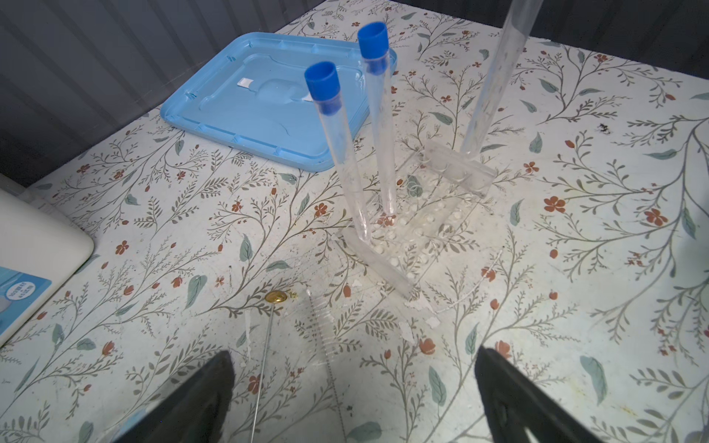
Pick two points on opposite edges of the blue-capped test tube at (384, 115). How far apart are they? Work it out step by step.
Real size: about 12.7 cm
Endpoints: (371, 23), (395, 194)
Apparent size = sqrt((395 - 371)^2 + (194 - 23)^2) = 173 px
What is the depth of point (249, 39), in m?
0.485
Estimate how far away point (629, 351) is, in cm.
18.0
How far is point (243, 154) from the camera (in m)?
0.345
